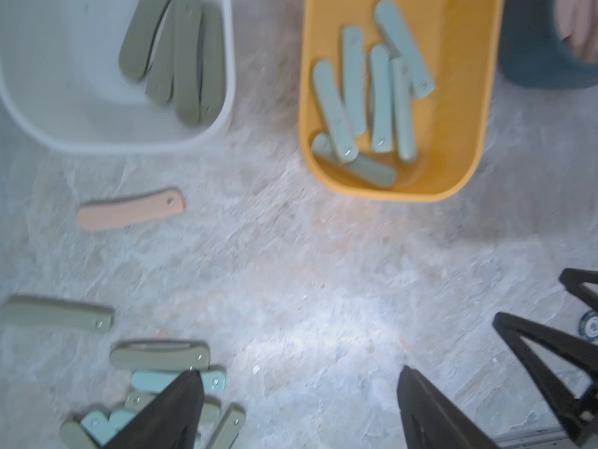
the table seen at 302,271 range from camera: 27.6 cm
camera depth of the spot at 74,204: 24.6 cm
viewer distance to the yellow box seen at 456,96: 24.6 cm
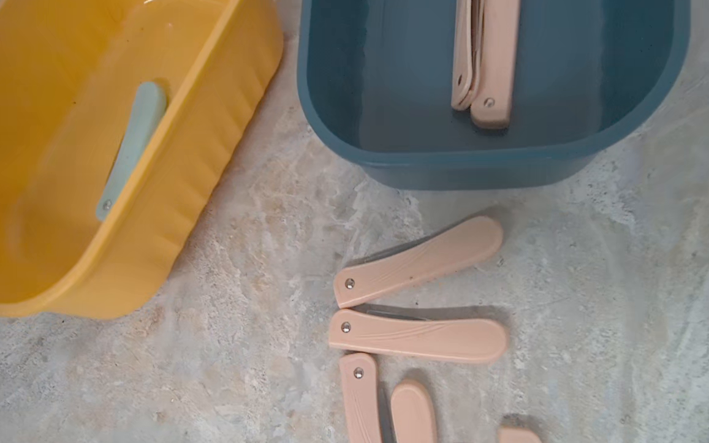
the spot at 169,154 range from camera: 23.1 cm
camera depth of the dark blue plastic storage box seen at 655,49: 17.8 cm
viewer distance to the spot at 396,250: 24.9 cm
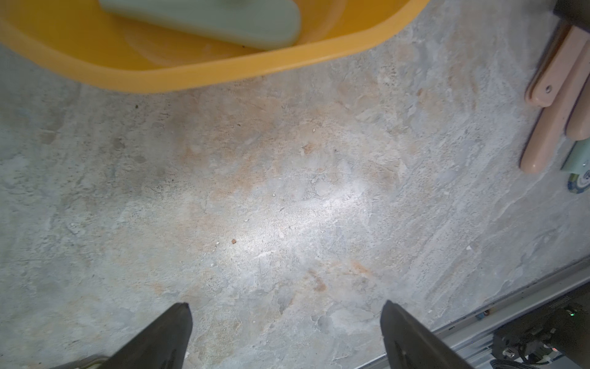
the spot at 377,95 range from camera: 14.7 cm
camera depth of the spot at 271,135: 14.0 cm
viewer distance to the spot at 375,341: 24.1 cm
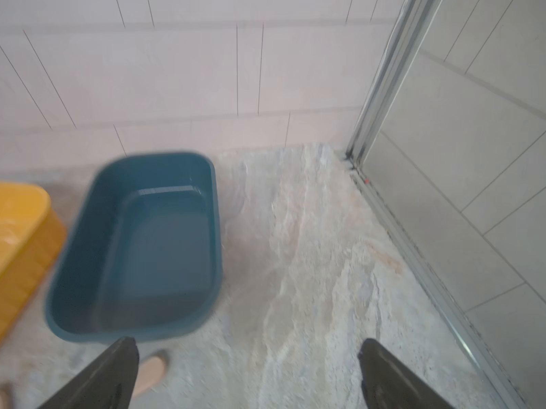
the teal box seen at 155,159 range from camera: 33.1 cm
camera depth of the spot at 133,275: 26.5 cm
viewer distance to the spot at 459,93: 33.6 cm
